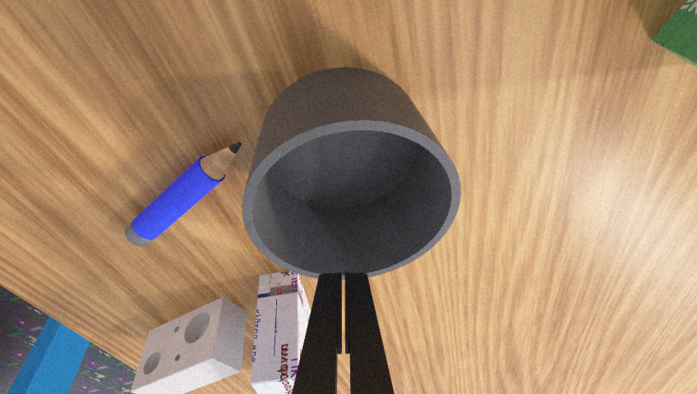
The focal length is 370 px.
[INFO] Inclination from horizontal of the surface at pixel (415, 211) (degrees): 86
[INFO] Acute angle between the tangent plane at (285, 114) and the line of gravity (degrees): 4
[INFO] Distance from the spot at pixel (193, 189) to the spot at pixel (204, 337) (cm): 12.1
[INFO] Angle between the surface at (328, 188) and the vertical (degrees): 90
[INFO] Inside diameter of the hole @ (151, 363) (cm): 1.5
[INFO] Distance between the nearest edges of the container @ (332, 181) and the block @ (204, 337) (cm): 10.7
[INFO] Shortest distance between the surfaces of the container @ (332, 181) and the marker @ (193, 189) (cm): 0.7
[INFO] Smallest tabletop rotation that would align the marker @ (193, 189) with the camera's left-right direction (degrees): 40
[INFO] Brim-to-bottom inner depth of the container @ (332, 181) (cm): 4.5
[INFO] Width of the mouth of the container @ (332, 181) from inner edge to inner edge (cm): 8.1
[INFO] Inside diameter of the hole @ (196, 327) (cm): 2.2
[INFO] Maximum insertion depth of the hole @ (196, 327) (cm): 1.3
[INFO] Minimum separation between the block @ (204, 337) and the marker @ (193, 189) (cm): 7.5
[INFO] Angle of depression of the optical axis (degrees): 48
